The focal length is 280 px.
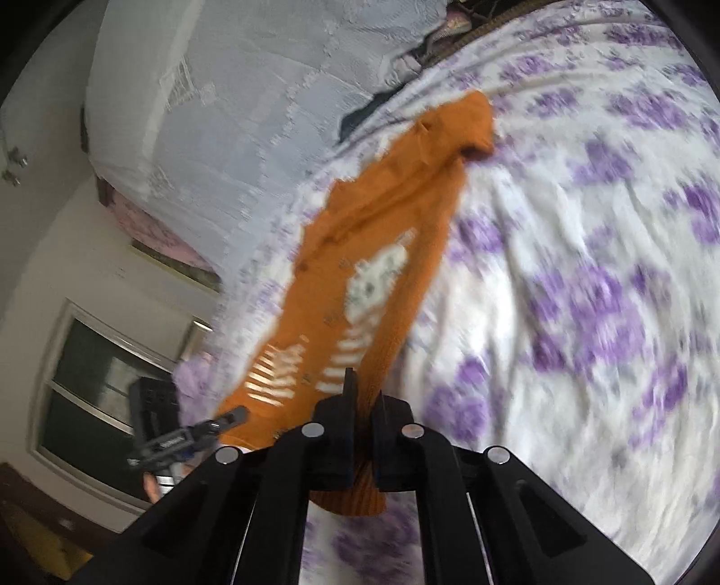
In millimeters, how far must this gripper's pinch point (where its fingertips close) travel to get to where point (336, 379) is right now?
72

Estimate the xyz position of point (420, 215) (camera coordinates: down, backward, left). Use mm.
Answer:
(-76, -216, -47)

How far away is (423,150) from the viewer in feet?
0.826

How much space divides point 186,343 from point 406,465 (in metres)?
2.007

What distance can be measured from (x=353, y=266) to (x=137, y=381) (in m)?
0.293

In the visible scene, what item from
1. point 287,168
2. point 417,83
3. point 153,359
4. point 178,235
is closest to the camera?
point 417,83

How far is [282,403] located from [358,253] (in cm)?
16.9

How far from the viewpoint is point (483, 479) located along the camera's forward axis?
0.062 meters

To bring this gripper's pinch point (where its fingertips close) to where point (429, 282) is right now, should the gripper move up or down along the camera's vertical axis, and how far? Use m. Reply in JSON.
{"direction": "up", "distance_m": 0.052}

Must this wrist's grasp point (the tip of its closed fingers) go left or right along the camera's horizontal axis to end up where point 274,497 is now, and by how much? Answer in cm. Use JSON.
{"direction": "left", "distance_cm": 2.2}

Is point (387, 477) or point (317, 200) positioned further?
point (317, 200)

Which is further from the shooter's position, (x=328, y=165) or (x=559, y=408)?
(x=328, y=165)

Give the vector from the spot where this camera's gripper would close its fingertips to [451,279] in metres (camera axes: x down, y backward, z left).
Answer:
(-0.053, -0.032, -0.053)

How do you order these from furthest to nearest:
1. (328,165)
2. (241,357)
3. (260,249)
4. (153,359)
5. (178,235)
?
(153,359) → (178,235) → (260,249) → (328,165) → (241,357)

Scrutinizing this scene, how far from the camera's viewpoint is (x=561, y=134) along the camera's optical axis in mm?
127

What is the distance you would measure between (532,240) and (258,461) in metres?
0.159

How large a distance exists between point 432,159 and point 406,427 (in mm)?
243

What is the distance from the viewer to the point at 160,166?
746 millimetres

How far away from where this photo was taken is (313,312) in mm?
298

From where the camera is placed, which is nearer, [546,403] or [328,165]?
[546,403]

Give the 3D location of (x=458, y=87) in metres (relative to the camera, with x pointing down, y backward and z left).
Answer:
(-0.283, -0.256, -0.123)

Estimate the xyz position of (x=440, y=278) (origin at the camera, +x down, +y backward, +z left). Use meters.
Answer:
(-0.018, -0.168, -0.049)

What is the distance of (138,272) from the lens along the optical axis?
4.819 feet

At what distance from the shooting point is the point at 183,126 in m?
0.613

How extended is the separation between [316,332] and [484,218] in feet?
0.600

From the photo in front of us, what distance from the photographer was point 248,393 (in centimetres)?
30.2

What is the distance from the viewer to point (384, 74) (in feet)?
1.514
